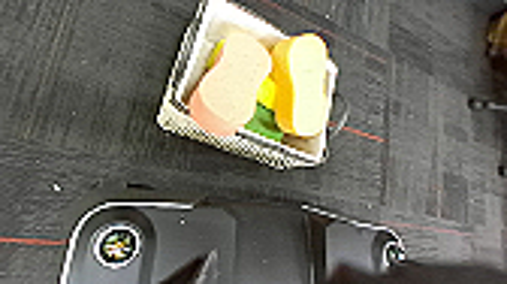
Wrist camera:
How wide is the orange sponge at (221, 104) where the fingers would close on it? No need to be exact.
104 millimetres.

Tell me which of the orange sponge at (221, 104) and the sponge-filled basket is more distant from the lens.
The sponge-filled basket.

